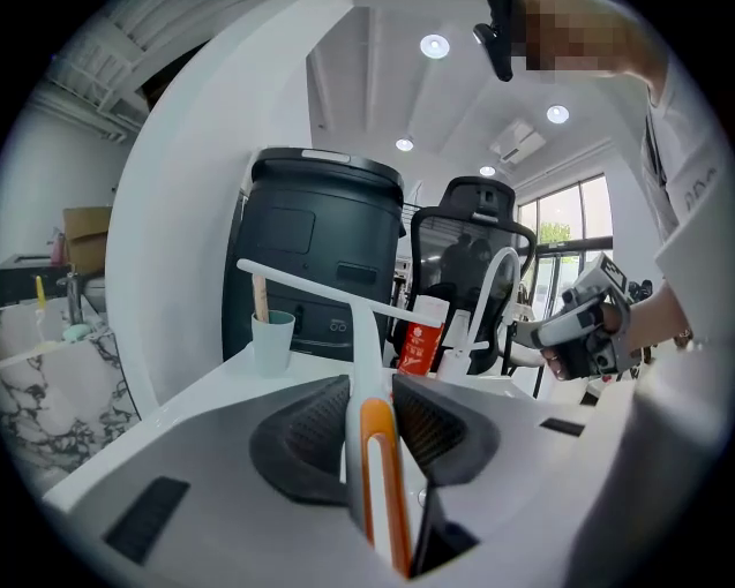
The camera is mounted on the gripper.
<question>Quick one: depth of the spot at pixel (429, 367) in meters? A rough figure will do. Tell me briefly.</question>
<answer>From the viewpoint of this photo, the spot at pixel (429, 367) is 0.3 metres away.</answer>
<question>Report the depth value at the spot at pixel (487, 147). Answer in meters. A rough figure will do. Tell me briefly.</question>
<answer>The range from the camera to the spot at pixel (487, 147) is 3.6 metres.</answer>
<question>Range to the spot at pixel (286, 259) in meters? A rough figure will do. Tell me briefly.</question>
<answer>The spot at pixel (286, 259) lies at roughly 0.4 metres from the camera.</answer>
